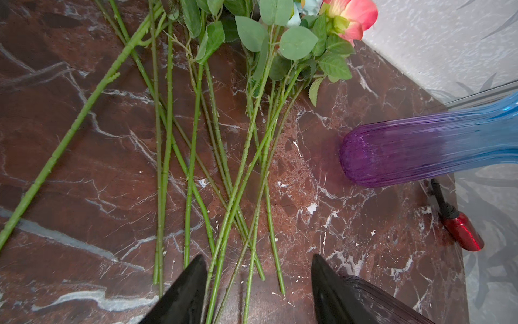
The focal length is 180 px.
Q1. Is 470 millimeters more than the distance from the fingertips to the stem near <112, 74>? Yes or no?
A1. yes

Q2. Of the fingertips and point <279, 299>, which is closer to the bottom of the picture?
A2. point <279, 299>

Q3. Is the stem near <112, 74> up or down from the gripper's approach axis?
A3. up

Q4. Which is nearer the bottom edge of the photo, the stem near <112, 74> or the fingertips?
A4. the fingertips

